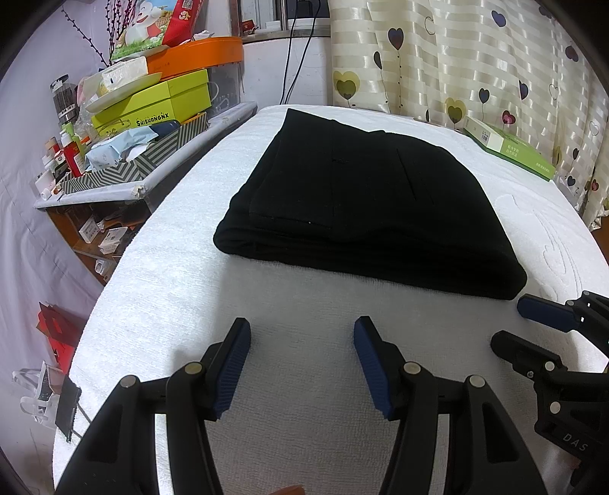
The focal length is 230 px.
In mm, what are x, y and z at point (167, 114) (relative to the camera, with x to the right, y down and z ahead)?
(-243, -270, 314)

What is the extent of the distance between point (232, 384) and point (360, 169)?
0.550ft

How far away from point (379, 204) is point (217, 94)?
538mm

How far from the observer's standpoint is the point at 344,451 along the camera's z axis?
0.080 metres

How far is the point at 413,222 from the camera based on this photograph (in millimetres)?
123

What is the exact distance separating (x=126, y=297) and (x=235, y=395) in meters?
0.106

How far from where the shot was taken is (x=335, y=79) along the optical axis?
40.8 cm

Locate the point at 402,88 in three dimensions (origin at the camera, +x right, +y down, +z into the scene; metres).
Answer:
(0.244, -0.413, 0.405)

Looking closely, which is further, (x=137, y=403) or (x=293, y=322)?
(x=293, y=322)

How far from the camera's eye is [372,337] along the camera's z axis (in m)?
0.095

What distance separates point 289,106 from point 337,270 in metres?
0.439

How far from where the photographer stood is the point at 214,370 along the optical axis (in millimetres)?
74

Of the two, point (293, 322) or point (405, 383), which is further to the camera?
point (293, 322)

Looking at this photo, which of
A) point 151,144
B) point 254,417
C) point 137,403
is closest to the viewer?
point 137,403

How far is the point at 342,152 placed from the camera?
18.4cm

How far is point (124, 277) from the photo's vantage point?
14.5 centimetres

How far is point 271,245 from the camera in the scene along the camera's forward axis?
0.139 meters
